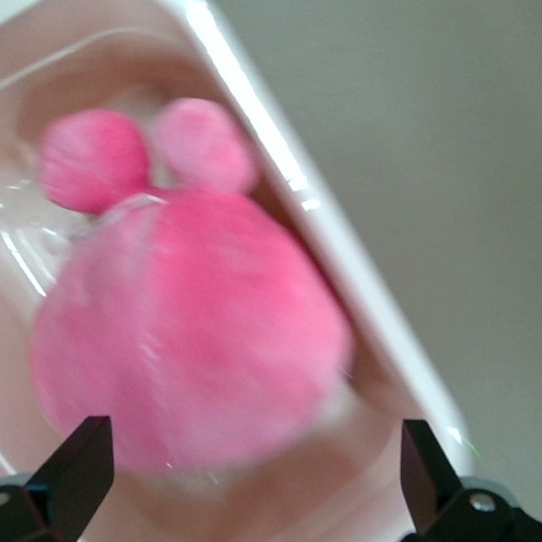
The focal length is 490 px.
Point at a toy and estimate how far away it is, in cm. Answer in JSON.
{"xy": [191, 323], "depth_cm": 21.3}
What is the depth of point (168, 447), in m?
0.214
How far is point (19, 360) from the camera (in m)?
0.332
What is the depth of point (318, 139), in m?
0.361
